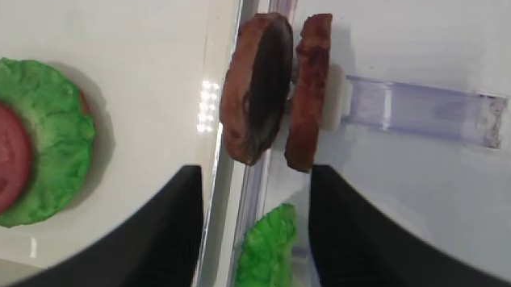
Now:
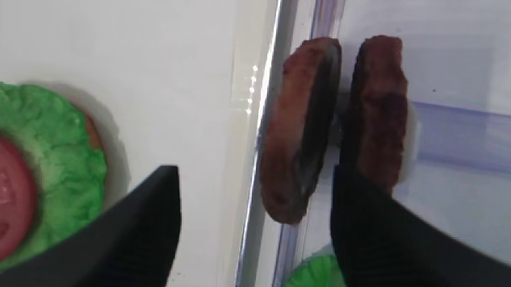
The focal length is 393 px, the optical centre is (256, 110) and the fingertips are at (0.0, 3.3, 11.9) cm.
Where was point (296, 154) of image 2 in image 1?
[246, 95]
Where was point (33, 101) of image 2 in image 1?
[32, 75]
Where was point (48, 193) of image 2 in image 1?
[43, 155]
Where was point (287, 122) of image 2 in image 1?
[240, 69]
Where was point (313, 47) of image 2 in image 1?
[263, 17]
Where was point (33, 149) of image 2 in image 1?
[30, 116]
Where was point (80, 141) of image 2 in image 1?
[72, 108]
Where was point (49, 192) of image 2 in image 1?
[43, 154]
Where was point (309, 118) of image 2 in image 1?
[257, 68]
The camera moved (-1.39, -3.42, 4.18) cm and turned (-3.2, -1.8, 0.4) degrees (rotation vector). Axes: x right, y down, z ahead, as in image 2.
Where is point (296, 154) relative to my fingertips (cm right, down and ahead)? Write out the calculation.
Same point in image 1: (246, 95)
Lens distortion: small
Without the rotation = (246, 95) rotated by (3.2, 1.8, -0.4) degrees = (258, 73)
Disparity in y = 73 - 154 = -81 px
Pixels from centre = 73 - 110 = -37 px
Depth = (focal length * move down - pixels from centre * move ahead) / disparity = (393 * (-3.42) - (-37) * 4.18) / (-81) = (-1344.06 - (-154.66)) / (-81) = -1189.4 / (-81) = 14.7 cm
Right of the camera = (x - centre x) * depth / focal length = (296 - 256) * 14.7 / 393 = 1.5 cm
Down from the camera = (y - centre y) * depth / focal length = (154 - 110) * 14.7 / 393 = 1.6 cm
From the fingertips = (right, down, depth) - fingertips = (1.5, 1.6, 14.7) - (0.0, 3.3, 11.9) = (1.5, -1.7, 2.8) cm
Between the fingers? no
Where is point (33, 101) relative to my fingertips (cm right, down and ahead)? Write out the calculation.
Same point in image 1: (32, 75)
Lens distortion: small
Without the rotation = (32, 75) rotated by (3.2, 1.8, -0.4) degrees = (46, 55)
Disparity in y = 55 - 101 = -46 px
Pixels from centre = 55 - 110 = -55 px
Depth = (focal length * move down - pixels from centre * move ahead) / disparity = (393 * (-3.42) - (-55) * 4.18) / (-46) = (-1344.06 - (-229.9)) / (-46) = -1114.16 / (-46) = 24.2 cm
Right of the camera: about -13.6 cm
Down from the camera: about -0.5 cm
From the fingertips = (right, down, depth) - fingertips = (-13.6, -0.5, 24.2) - (0.0, 3.3, 11.9) = (-13.6, -3.8, 12.3) cm
Between the fingers? no
